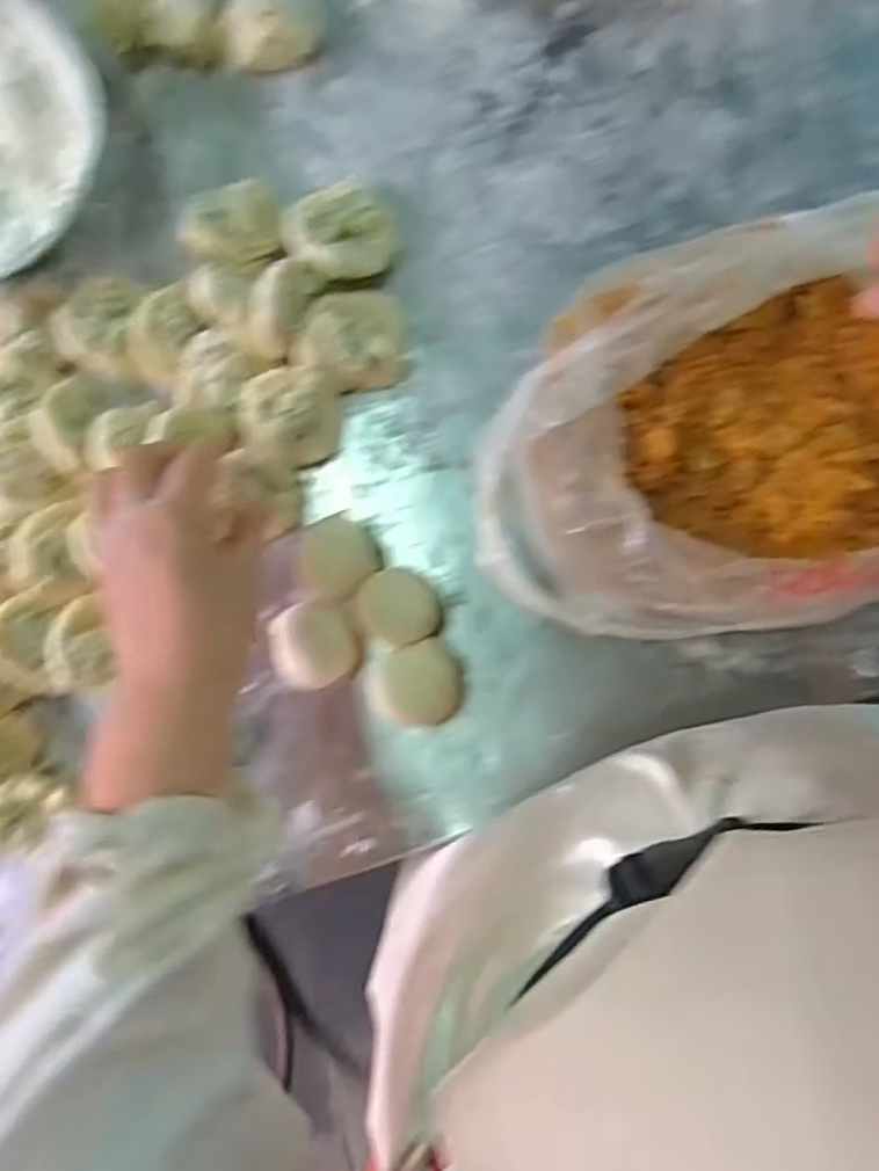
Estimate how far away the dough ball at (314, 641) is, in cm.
43.2
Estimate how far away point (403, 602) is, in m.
0.415
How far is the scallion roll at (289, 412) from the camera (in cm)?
43.9
